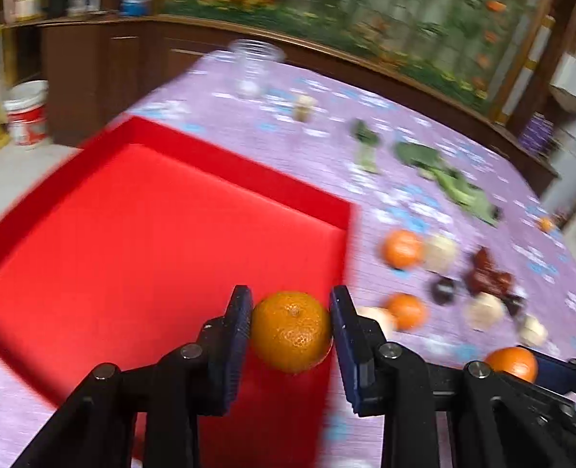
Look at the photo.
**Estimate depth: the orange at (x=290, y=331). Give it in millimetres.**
108 mm.

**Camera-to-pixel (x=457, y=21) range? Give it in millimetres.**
983 mm.

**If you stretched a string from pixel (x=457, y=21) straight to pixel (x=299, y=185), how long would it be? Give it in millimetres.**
1465 mm.

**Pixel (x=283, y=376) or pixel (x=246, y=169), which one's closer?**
Pixel (x=283, y=376).

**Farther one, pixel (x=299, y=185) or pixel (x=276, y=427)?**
Pixel (x=299, y=185).

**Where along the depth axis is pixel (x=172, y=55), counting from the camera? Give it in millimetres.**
1124 mm.

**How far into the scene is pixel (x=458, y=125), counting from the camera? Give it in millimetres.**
1268 mm.

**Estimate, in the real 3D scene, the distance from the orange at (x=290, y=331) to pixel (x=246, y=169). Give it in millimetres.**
179 mm.

